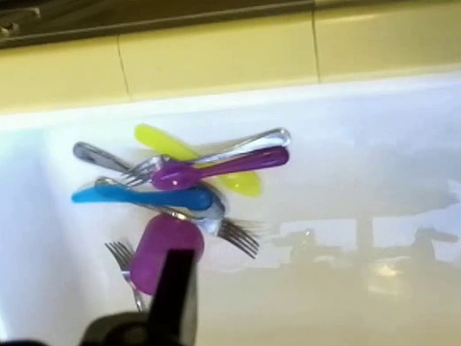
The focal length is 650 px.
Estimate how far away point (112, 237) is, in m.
0.801
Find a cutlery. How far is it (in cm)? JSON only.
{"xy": [175, 178], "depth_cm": 72.6}
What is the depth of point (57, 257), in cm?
77.9
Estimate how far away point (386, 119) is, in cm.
66.8
